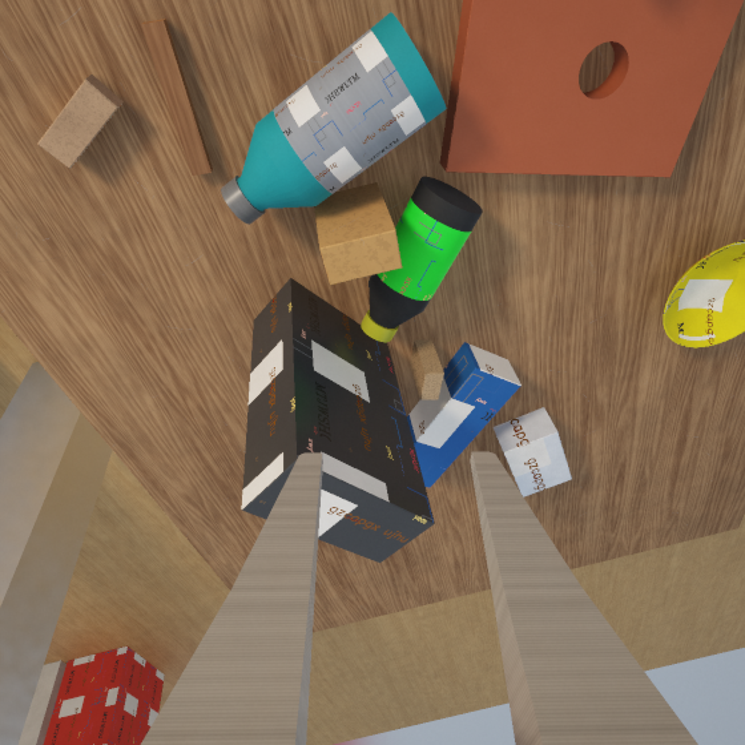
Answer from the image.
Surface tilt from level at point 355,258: 0°
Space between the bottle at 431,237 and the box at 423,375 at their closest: 3.6 centimeters
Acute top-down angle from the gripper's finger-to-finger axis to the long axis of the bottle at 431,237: 65°
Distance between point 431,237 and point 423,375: 13.3 centimeters
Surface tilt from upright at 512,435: 0°
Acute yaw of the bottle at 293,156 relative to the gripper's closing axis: 35°
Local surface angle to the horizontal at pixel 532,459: 0°
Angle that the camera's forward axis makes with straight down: 40°
